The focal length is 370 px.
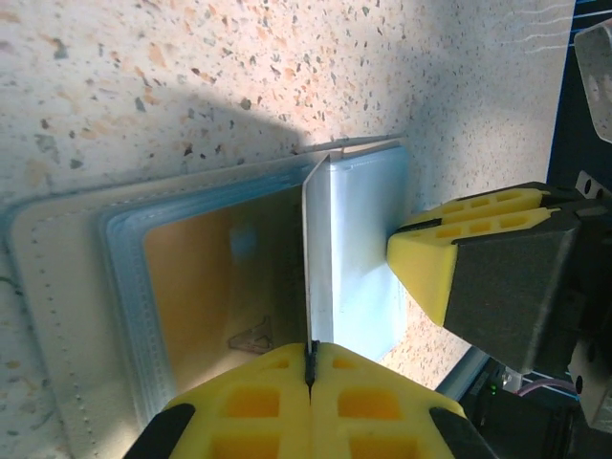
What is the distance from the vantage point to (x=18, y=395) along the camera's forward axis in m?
0.074

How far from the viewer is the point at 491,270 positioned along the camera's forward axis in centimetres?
13.0

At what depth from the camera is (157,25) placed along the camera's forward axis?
0.271 feet

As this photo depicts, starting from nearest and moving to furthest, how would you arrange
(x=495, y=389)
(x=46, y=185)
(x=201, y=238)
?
(x=46, y=185) → (x=201, y=238) → (x=495, y=389)

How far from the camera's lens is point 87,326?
0.267 feet

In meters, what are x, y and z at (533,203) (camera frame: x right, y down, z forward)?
(0.093, -0.011, 0.151)

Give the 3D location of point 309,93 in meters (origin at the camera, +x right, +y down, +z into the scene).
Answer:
(0.001, -0.045, 0.124)

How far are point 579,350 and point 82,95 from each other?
17.0 centimetres

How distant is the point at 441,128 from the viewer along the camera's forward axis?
0.212 meters

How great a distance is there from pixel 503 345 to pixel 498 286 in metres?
0.024

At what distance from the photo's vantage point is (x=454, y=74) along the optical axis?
214 mm

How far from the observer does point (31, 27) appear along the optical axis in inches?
2.60

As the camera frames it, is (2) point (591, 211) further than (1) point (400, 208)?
No

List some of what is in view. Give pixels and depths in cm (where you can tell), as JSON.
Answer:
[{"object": "gold card", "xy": [211, 277], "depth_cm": 10.2}, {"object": "dark card", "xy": [308, 259]}, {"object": "open card holder", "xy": [67, 288], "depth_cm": 7.7}]

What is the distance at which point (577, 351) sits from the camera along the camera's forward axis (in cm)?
13.4

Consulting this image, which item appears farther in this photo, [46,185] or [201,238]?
[201,238]

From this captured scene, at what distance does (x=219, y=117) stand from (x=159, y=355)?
0.209 feet
